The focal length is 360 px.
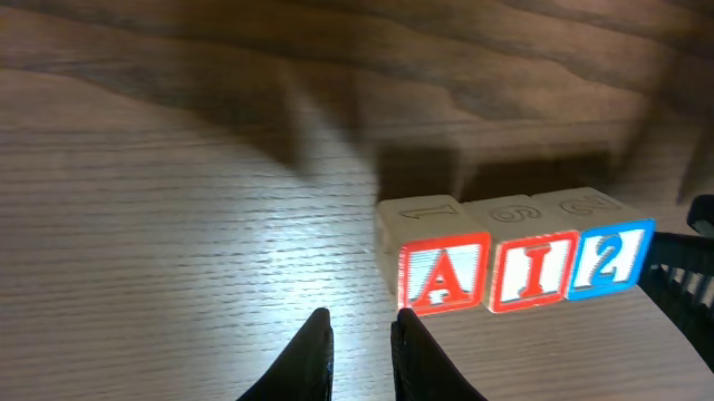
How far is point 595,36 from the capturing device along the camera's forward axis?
0.124 meters

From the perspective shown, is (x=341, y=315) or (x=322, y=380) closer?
(x=322, y=380)

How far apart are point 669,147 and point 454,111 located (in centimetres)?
10.2

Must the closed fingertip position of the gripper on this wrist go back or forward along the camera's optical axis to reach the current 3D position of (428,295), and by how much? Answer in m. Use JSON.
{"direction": "forward", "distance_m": 0.021}

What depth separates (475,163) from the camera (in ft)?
0.441

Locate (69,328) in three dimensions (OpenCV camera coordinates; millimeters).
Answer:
(-103, 45, 128)

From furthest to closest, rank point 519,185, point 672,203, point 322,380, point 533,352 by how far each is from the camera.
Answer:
1. point 533,352
2. point 672,203
3. point 519,185
4. point 322,380

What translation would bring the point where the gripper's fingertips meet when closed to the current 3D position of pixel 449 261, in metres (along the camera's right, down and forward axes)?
(0.029, -0.015, 0.017)

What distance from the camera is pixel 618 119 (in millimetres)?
140

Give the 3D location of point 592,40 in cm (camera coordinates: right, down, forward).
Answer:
(8.1, -5.6, 12.5)

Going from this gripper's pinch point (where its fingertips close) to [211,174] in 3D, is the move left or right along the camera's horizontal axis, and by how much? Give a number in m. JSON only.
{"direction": "left", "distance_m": 0.047}

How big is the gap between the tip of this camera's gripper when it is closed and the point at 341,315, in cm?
5.8

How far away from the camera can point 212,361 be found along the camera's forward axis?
0.482 ft

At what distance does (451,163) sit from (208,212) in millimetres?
87

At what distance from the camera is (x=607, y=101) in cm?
13.6

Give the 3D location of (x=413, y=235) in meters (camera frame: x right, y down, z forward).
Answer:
(0.016, 0.011, 0.111)

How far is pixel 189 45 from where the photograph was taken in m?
0.101

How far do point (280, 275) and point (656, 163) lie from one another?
163 millimetres

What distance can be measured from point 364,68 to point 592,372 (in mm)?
214

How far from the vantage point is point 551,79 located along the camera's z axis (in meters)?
0.127

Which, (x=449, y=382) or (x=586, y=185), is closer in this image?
(x=449, y=382)

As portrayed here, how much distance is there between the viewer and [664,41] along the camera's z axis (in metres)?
0.130

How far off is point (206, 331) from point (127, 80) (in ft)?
0.307

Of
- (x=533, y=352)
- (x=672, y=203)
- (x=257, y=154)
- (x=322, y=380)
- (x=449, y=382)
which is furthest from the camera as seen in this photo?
(x=533, y=352)

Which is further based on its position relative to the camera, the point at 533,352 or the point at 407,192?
the point at 533,352

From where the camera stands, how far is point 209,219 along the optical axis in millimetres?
122

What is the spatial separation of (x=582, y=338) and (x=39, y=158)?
0.244 metres
